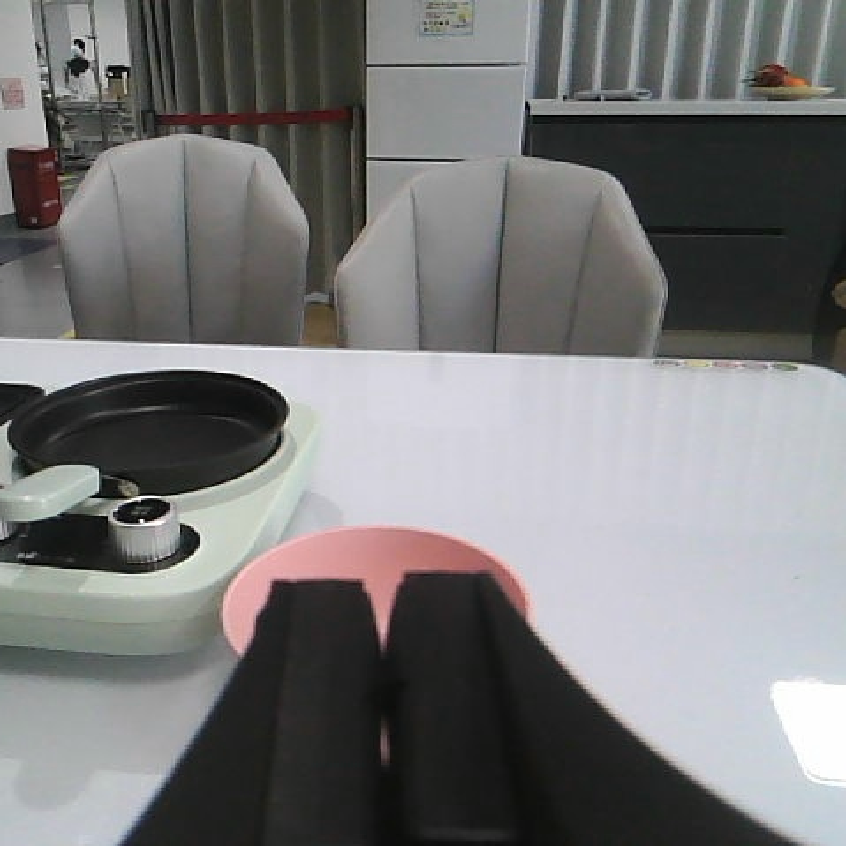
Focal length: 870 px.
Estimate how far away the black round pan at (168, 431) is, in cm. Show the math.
Physical span ≈ 15.9 cm
Opposite edges: (7, 432), (279, 432)
Span in the image = 279 − 7 = 272 px
Distance = focal length × physical span ÷ span in the image = 870 × 15.9 ÷ 272 = 50.9 cm
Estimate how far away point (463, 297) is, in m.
1.35
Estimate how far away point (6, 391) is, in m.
0.63
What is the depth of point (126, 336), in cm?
178.2
